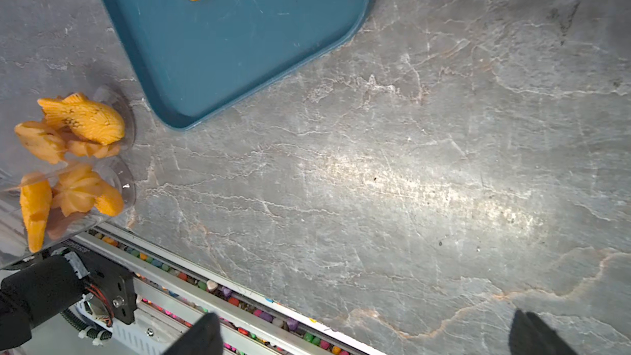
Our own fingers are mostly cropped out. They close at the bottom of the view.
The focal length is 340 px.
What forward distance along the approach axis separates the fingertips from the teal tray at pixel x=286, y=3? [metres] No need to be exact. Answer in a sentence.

The approach-axis offset between the TCP and the teal tray at pixel x=286, y=3 is 0.17 metres.

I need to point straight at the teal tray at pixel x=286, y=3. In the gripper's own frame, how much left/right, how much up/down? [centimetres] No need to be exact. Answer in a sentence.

Aligning the claw with the teal tray at pixel x=286, y=3 in gripper coordinates takes 5 centimetres left and 6 centimetres up.

